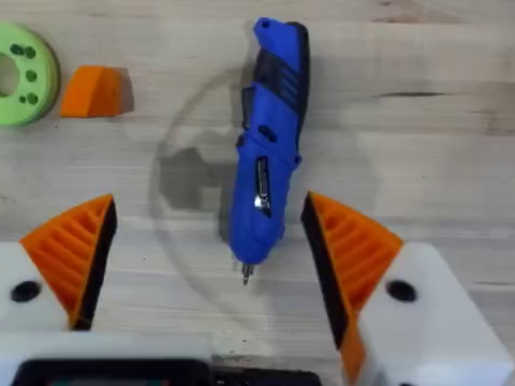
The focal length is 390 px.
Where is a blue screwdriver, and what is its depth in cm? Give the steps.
Position in the image: (276, 95)
Edges: (256, 265), (283, 22)
Span in pixels = sqrt((283 - 256)**2 + (265 - 22)**2) = 244 px
Actual span ~ 19.9 cm
Distance from the camera = focal length * actual span / span in pixels = 390 * 19.9 / 244 = 31.8 cm
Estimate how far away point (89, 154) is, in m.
0.365
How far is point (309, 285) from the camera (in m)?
0.381
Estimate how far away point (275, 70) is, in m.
0.308
